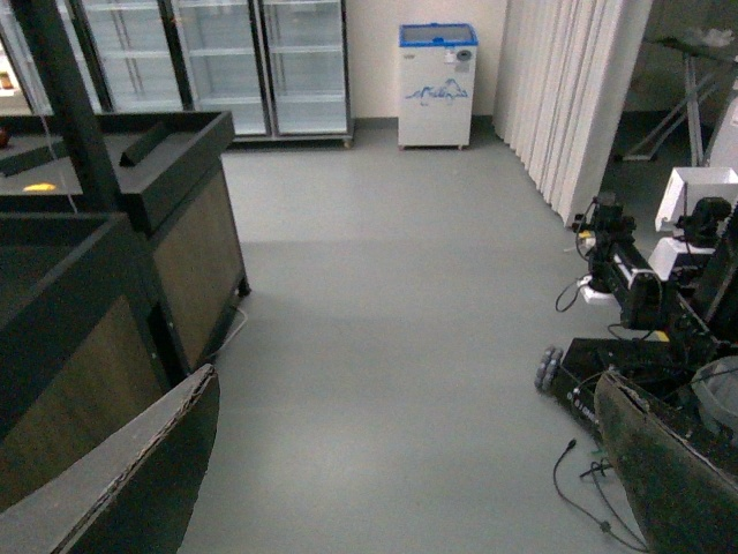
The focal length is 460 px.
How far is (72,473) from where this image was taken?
0.068m

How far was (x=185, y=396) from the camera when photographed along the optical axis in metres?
0.086

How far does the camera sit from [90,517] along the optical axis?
0.061 meters

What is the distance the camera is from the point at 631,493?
89mm

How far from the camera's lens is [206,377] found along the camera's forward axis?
92mm

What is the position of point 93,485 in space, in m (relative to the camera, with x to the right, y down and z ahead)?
(-0.040, 0.029, 0.065)

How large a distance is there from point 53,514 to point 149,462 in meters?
0.014

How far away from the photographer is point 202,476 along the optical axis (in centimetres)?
9.1

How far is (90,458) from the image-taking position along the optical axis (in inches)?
2.80

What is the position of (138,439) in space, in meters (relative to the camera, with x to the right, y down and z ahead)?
(-0.038, 0.026, 0.074)

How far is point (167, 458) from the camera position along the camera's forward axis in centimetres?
7.8

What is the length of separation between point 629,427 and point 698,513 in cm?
1.8
